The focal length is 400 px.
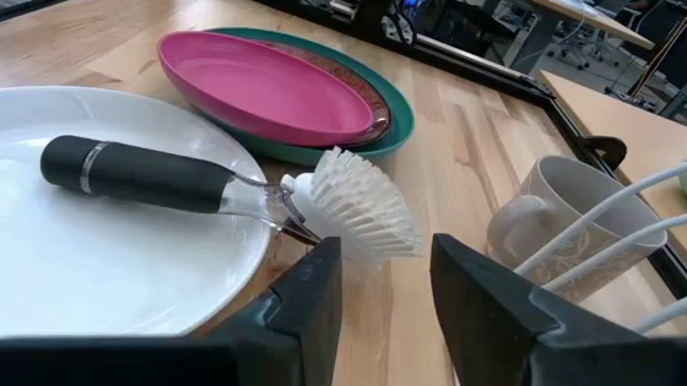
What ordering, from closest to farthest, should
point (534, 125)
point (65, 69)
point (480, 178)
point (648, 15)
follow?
point (65, 69)
point (480, 178)
point (534, 125)
point (648, 15)

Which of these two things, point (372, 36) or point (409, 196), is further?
point (372, 36)

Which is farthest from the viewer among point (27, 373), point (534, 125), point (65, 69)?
point (534, 125)

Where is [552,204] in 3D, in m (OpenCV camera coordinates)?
(0.143, 0.008, 0.270)

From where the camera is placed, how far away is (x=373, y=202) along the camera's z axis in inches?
9.13

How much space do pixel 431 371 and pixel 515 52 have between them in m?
2.66

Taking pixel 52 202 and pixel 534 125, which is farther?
pixel 534 125

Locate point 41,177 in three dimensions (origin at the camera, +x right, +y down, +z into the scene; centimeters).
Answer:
(-19.9, -1.1, 25.8)

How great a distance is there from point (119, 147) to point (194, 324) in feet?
0.41

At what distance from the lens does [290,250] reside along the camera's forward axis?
0.29 meters

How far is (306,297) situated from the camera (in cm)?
7.0

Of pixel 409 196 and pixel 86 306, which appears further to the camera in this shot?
pixel 409 196

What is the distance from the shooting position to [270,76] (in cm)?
41.8

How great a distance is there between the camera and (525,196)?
28.7 centimetres

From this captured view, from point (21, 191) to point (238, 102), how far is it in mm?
180

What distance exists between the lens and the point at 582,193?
1.100 ft

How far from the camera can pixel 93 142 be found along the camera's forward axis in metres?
0.25

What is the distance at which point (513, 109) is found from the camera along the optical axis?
68.9 cm

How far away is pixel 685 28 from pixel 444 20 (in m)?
2.06

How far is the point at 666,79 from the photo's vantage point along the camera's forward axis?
3249mm

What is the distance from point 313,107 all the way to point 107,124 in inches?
7.24

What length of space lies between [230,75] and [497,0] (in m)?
2.79

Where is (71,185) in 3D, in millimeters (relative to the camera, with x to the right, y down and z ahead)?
(-168, -5, 243)
